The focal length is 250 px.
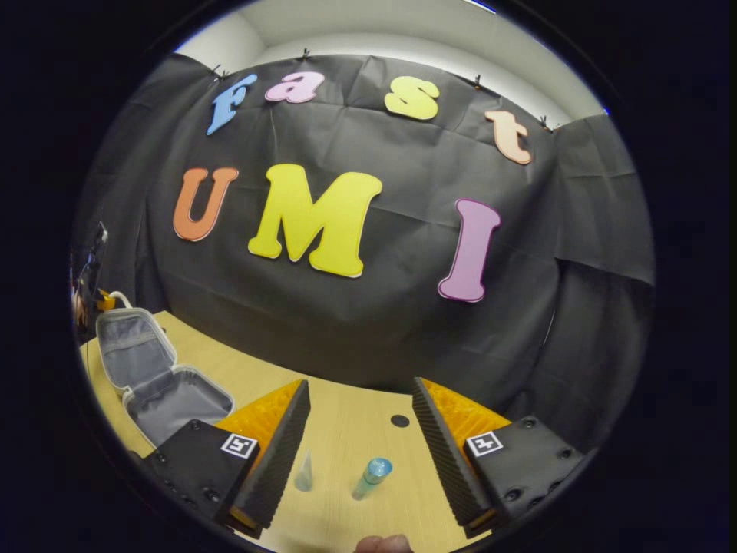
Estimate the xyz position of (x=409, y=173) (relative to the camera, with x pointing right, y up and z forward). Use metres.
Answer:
(0.125, 0.352, 0.663)

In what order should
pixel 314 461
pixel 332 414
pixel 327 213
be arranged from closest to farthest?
pixel 314 461, pixel 332 414, pixel 327 213

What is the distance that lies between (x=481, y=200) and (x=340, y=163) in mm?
453

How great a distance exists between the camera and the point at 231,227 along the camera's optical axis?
0.69 m

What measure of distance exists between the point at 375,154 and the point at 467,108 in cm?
51.3

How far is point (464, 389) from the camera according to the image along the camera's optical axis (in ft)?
2.30

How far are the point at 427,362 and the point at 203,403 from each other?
636mm

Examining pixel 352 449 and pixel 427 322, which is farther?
pixel 427 322

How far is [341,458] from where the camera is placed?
1.200 ft

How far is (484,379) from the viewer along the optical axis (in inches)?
27.50

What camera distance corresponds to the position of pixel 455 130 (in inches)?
26.63

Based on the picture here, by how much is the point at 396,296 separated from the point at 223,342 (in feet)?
2.00

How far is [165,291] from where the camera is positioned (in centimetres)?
71.9

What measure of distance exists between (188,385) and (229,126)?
1.08m

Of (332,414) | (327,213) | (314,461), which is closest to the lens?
(314,461)

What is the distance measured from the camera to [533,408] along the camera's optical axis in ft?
2.02

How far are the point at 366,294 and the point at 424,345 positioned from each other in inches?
9.74

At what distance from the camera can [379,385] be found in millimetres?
697

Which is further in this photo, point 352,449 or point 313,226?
point 313,226

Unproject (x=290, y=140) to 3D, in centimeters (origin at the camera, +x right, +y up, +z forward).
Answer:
(-26.6, 53.6, 68.9)

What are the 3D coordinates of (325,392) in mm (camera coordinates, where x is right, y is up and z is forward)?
(-123, -377, 619)

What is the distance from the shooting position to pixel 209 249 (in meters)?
0.70

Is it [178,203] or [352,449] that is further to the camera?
[178,203]
